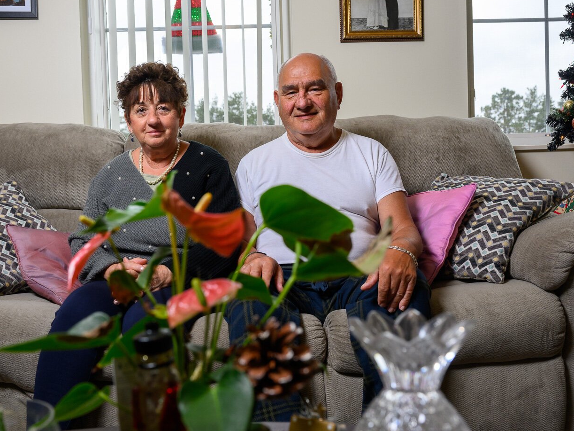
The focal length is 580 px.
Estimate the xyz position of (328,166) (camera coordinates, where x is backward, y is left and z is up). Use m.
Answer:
(-1.83, -0.13, 0.15)

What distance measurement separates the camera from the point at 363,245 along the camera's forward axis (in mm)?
1694

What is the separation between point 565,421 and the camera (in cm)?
164

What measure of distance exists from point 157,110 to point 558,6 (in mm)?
2224

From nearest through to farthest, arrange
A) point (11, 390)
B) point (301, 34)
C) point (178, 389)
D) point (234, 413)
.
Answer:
point (234, 413) → point (178, 389) → point (11, 390) → point (301, 34)

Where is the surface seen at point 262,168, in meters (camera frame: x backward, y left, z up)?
(-1.86, 0.08, 0.15)

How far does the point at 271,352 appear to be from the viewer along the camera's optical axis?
504 millimetres

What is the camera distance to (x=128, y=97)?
5.93 feet

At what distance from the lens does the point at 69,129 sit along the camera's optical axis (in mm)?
2171

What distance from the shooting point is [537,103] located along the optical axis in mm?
2999

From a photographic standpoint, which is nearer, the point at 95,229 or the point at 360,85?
the point at 95,229

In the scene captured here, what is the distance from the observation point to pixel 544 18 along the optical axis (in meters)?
2.98

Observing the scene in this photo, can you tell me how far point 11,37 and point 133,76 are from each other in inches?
45.1

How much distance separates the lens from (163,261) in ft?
5.41

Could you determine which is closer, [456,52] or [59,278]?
[59,278]

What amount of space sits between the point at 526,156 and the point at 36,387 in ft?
7.65

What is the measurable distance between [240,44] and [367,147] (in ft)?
3.93

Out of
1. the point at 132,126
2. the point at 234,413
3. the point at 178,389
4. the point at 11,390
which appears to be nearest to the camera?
the point at 234,413

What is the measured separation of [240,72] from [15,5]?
3.43 ft

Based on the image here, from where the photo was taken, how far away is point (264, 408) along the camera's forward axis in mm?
1048

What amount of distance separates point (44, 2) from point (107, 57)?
1.16 feet

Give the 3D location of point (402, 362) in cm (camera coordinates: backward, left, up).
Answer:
(-52, -10, -13)

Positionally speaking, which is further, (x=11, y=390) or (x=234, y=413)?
(x=11, y=390)
